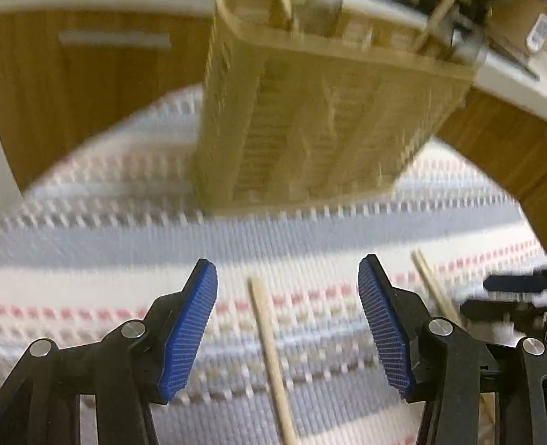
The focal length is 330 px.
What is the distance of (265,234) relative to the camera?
24.5cm

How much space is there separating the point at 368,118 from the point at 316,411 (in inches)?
7.34

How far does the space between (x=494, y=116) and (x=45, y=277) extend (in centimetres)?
71.9

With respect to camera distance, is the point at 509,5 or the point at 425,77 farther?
the point at 509,5

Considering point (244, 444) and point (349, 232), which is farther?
point (349, 232)

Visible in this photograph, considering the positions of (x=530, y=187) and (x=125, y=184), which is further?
(x=530, y=187)

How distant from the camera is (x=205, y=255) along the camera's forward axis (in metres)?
0.223

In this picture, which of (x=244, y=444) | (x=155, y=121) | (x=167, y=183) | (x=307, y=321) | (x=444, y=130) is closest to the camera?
(x=244, y=444)

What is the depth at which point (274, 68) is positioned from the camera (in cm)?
14.1

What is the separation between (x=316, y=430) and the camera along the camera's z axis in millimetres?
176

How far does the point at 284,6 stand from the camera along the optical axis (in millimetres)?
168

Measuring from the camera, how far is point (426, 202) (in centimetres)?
30.8

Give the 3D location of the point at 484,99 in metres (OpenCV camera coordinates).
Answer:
(0.380, -0.213, 0.475)

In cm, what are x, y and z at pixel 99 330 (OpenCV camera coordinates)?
(-10.7, 6.9, 17.6)

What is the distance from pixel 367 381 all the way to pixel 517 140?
69.8 cm

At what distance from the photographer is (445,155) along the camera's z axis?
14.31 inches

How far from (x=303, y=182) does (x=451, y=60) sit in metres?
0.151

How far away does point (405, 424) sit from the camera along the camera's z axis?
0.187 m

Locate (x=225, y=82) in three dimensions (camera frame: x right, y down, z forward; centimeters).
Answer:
(-2.4, -6.8, 15.0)

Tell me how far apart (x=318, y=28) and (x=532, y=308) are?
23.2cm

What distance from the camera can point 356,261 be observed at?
0.251m

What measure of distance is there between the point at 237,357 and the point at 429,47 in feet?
0.880

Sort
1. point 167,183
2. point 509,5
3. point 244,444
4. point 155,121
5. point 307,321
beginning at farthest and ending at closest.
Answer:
point 509,5, point 155,121, point 167,183, point 307,321, point 244,444
